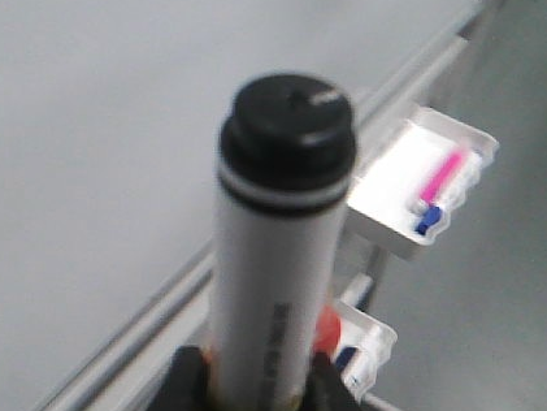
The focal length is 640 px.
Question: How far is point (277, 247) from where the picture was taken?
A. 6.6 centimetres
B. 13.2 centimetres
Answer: A

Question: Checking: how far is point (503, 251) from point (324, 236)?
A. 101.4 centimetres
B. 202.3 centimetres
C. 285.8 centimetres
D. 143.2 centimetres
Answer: D

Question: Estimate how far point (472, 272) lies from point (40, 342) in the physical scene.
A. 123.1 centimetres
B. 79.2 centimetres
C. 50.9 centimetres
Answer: A

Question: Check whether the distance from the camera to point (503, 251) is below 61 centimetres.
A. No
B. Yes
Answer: A

